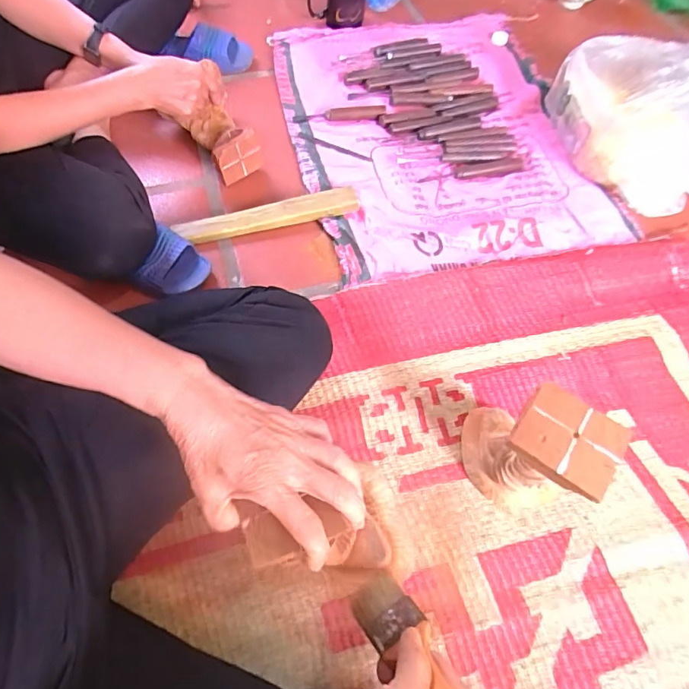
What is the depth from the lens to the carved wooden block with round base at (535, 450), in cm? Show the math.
Edge pixels: (460, 443), (630, 443)
Real span across the view: about 16.8 cm
Apparent span = 630 - 460 = 170 px
Focal length: about 470 px
Distance = focal length * real span / apparent span = 470 * 16.8 / 170 = 46.4 cm
